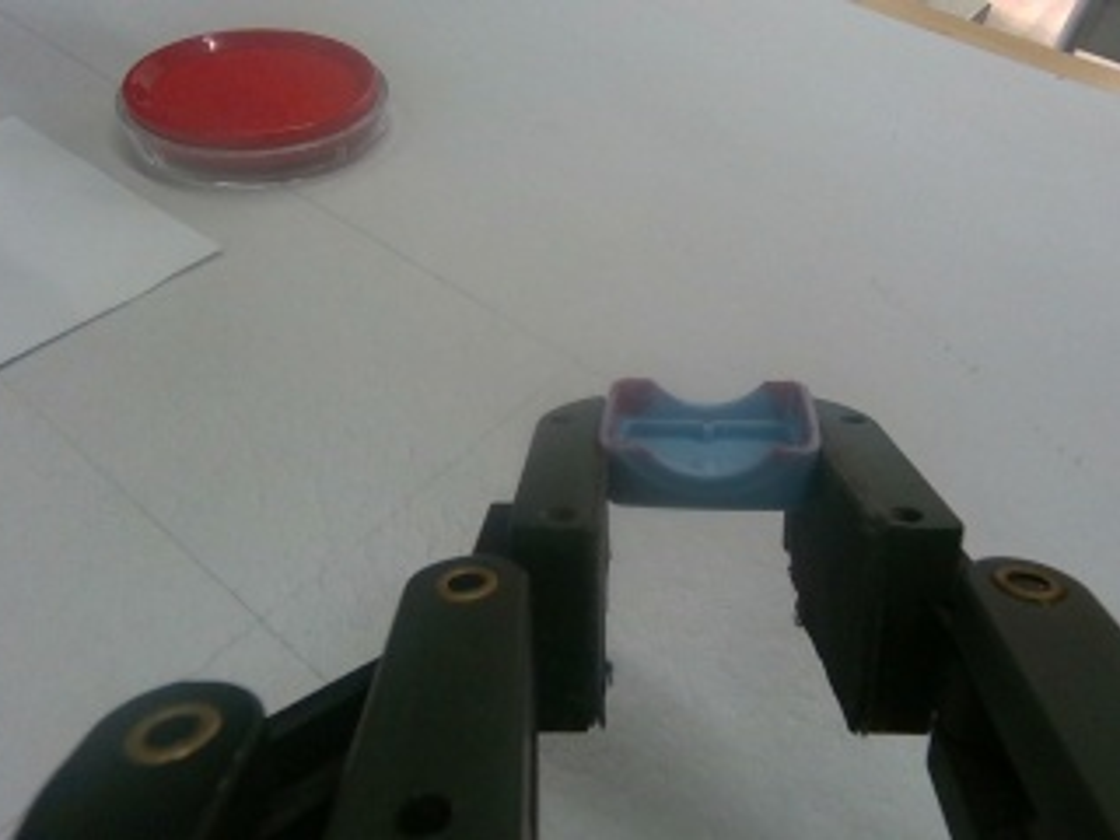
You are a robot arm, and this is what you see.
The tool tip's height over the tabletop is 1.9 inches.
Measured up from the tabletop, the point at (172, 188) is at 0.0 inches.
